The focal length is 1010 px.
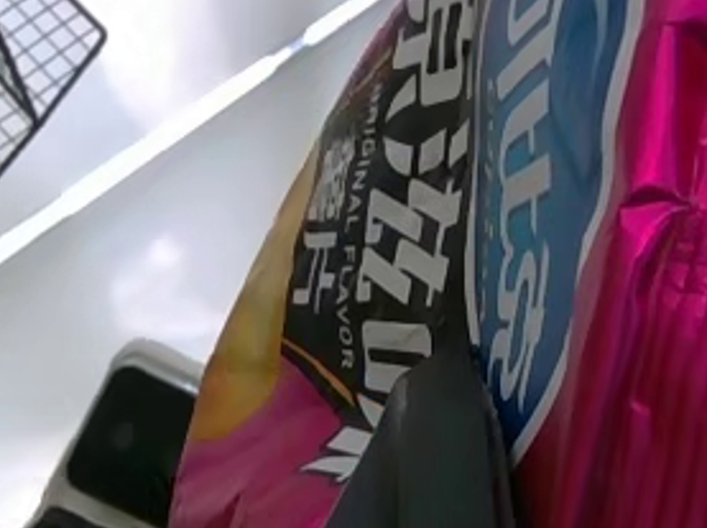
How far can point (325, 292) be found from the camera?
0.14m

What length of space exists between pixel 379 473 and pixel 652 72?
37 mm

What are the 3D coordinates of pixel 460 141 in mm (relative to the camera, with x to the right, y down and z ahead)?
(12, -14, 116)

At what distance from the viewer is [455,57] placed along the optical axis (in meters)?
0.12

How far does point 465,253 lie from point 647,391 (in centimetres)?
4.7

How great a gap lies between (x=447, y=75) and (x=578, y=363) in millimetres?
66

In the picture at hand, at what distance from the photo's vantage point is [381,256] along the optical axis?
0.13 m

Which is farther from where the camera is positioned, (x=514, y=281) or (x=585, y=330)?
(x=514, y=281)

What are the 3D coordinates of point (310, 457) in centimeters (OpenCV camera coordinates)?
(-0.6, 2.5, 12.7)

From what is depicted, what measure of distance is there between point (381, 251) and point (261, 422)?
0.03m

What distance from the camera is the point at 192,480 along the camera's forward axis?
153 mm

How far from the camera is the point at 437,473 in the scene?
0.244 feet

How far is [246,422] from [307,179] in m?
0.05

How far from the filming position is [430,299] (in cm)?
11.4

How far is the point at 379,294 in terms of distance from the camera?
127mm

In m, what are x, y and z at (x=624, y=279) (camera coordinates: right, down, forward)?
(0.018, 0.001, 0.065)

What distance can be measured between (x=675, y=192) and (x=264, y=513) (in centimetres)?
7.9

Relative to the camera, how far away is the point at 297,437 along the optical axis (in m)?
0.13

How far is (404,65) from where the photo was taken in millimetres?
140
